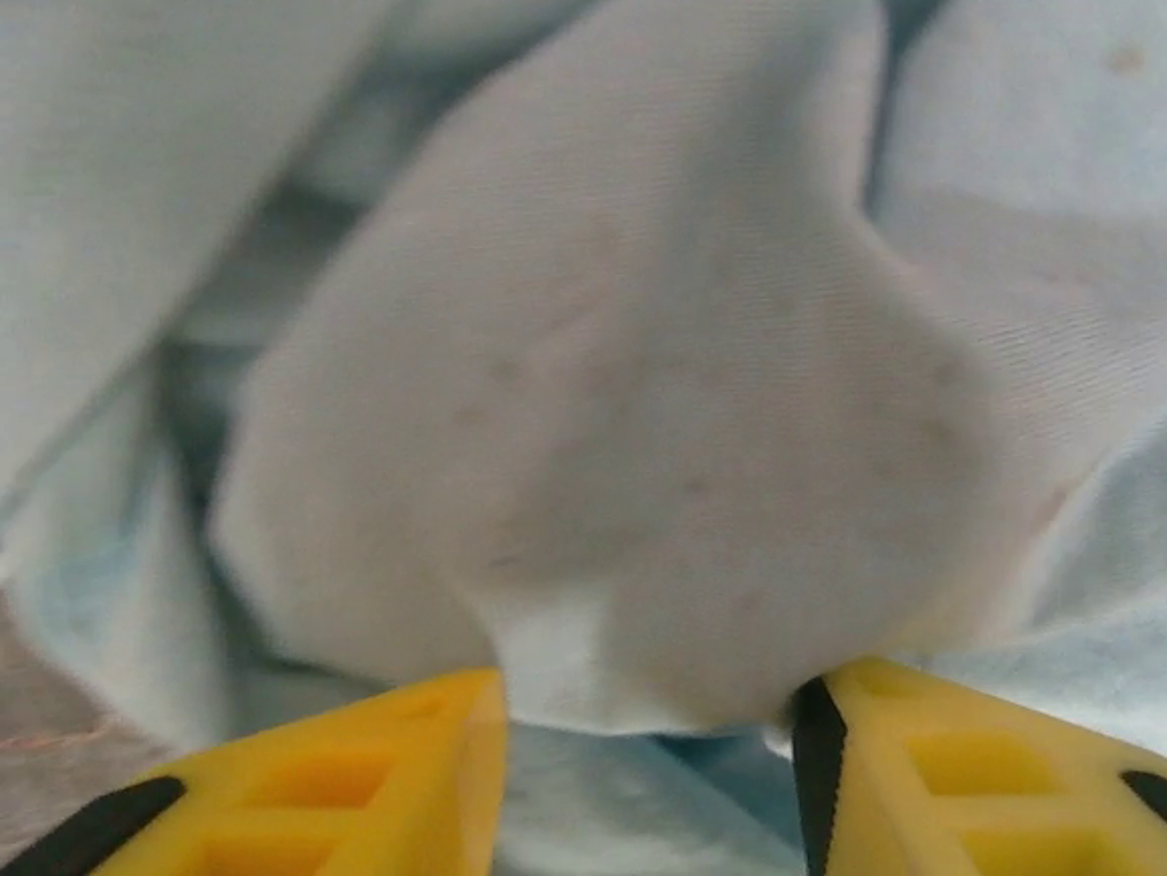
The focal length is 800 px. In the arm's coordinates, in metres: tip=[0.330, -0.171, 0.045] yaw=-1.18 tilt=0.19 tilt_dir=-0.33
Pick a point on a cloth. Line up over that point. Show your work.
Cloth: at (733, 301)
Spot straight below the gripper: (646, 687)
Offset right in the image: about 0.009 m
Offset up in the image: about 0.046 m
Image right, in the arm's axes = (cos(yaw), sin(yaw)) = (cos(-1.18), sin(-1.18)) = (0.381, -0.925)
Image up, in the arm's axes = (-sin(yaw), cos(yaw)) = (0.925, 0.381)
Move = offset right * image right + offset up * image up = 0.009 * (0.381, -0.925) + 0.046 * (0.925, 0.381) = (0.046, 0.009) m
New position = tip + move = (0.330, -0.171) + (0.046, 0.009) = (0.376, -0.162) m
Length of the move = sqrt(0.046^2 + 0.009^2) = 0.047 m
Lined up before moving (within 0.02 m)? 0.047 >= 0.02, so no
